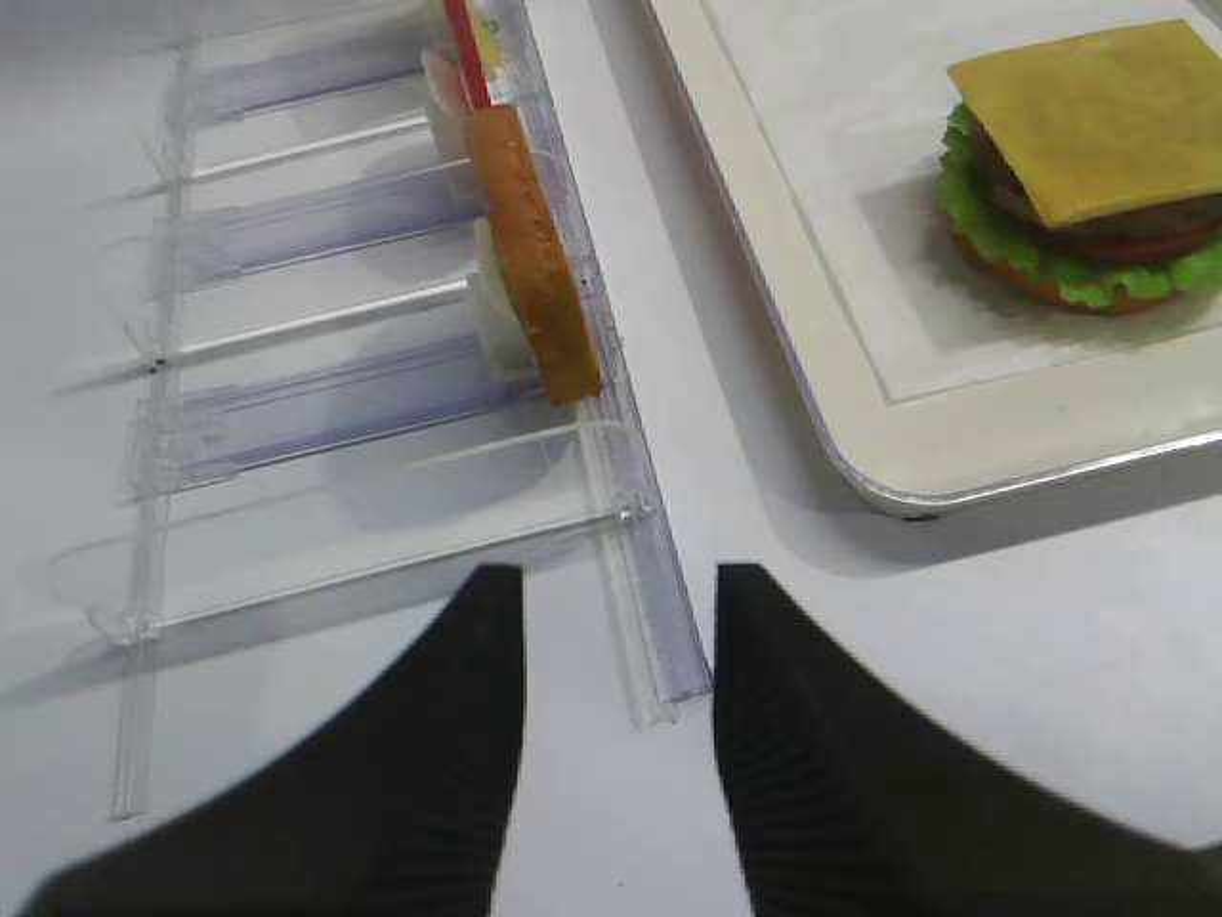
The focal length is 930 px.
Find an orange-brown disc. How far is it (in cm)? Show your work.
Location: (537, 268)
Endpoints: (482, 107), (576, 400)
Span in the image = sqrt((576 - 482)**2 + (400 - 107)**2) = 308 px
Actual span ~ 9.6 cm
Distance from the camera = focal length * actual span / span in the image = 930 * 9.6 / 308 = 29.0 cm
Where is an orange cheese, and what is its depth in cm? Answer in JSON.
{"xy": [1098, 119], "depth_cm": 31.9}
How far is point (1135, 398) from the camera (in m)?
0.313
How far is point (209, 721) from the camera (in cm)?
29.3
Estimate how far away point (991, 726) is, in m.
0.265
